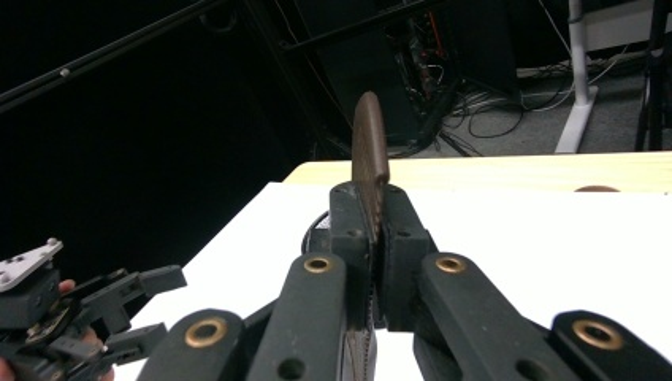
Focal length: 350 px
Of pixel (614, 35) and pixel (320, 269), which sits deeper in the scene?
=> Of the two, pixel (614, 35) and pixel (320, 269), the farther is pixel (614, 35).
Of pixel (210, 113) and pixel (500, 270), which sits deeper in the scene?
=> Of the two, pixel (210, 113) and pixel (500, 270), the farther is pixel (210, 113).
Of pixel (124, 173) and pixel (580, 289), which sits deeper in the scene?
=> Of the two, pixel (124, 173) and pixel (580, 289), the farther is pixel (124, 173).
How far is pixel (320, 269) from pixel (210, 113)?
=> The vector from pixel (320, 269) to pixel (210, 113) has a length of 1457 mm.
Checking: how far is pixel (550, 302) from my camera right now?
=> The camera sees pixel (550, 302) at a depth of 281 mm.
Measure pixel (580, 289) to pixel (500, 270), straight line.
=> The distance separating pixel (580, 289) and pixel (500, 270) is roughly 64 mm.
